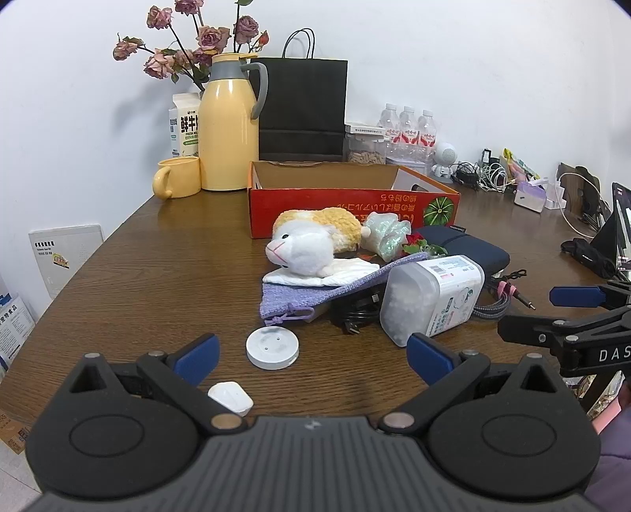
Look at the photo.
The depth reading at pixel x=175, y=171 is 54.2 cm.
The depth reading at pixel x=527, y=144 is 89.2 cm.
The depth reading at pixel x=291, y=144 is 71.9 cm.
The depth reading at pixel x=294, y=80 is 64.4 cm.
